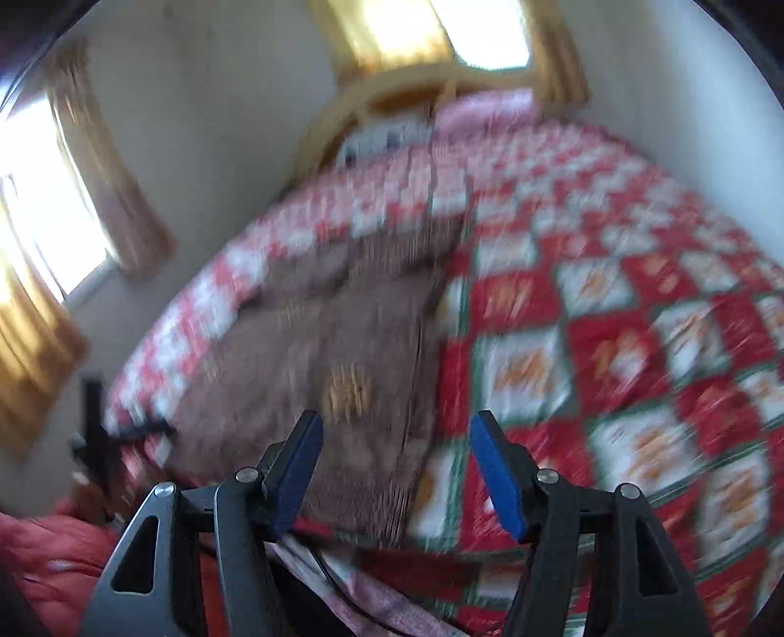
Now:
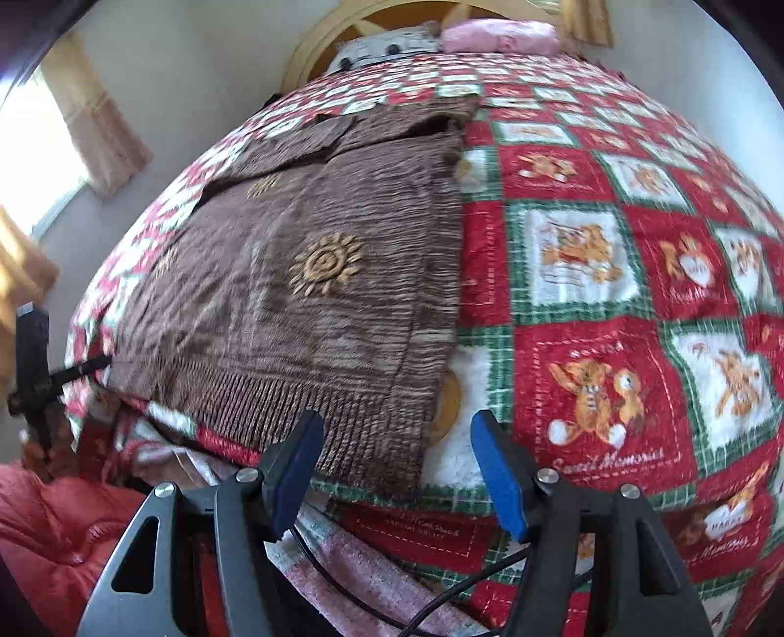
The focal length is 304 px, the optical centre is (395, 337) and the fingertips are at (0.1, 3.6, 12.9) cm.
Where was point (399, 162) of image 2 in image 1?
[395, 305]
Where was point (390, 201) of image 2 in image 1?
[389, 342]
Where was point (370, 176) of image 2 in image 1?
[375, 316]
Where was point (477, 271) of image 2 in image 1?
[448, 398]
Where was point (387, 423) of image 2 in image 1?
[387, 499]
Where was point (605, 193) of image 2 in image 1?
[553, 313]
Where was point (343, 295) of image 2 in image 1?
[359, 418]
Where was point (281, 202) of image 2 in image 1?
[308, 329]
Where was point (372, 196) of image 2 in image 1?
[376, 335]
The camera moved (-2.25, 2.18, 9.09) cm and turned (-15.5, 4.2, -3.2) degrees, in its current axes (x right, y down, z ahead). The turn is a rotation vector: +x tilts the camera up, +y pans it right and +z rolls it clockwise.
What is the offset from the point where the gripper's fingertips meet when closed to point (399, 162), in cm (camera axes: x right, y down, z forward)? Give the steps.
Match in image 1: (395, 305)
Lens distortion: too large to triangulate
Depth ≈ 23.6 cm
Right of the camera ≈ 0.3 cm
Down from the camera ≈ -15.4 cm
From the fingertips = (right, down, depth) - fingertips = (0.3, -15.4, 23.6) - (0.1, 3.6, 12.9) = (0.2, -19.0, 10.7) cm
Between the fingers? no
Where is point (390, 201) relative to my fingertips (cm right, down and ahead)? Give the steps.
Match in image 1: (389, 342)
Lens distortion: too large to triangulate
Depth ≈ 20.9 cm
Right of the camera ≈ -0.3 cm
Down from the camera ≈ -10.1 cm
From the fingertips = (right, down, depth) - fingertips = (-0.3, -10.1, 20.9) - (0.1, 3.6, 12.9) = (-0.4, -13.7, 8.0) cm
Between the fingers? no
